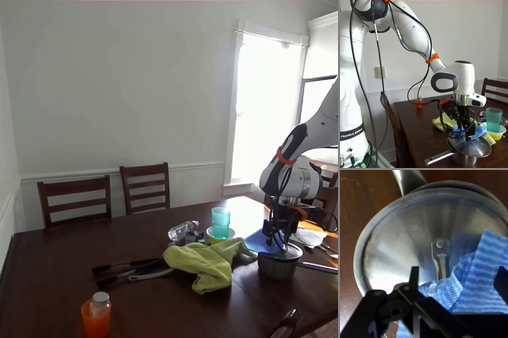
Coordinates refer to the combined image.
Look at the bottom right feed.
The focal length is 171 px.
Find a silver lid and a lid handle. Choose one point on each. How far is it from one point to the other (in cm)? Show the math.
Silver lid: pixel (405, 237), depth: about 17.3 cm
Lid handle: pixel (441, 261), depth: about 16.9 cm
Offset across the image: about 4.3 cm
Depth offset = 17.3 - 16.9 = 0.4 cm
Total distance = sqrt(offset across the image^2 + depth offset^2) = sqrt(4.3^2 + 0.4^2) = 4.3 cm
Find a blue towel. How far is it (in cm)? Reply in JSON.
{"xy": [480, 279], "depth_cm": 15.7}
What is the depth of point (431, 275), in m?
0.18
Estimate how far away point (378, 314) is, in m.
0.10
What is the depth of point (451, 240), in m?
0.17
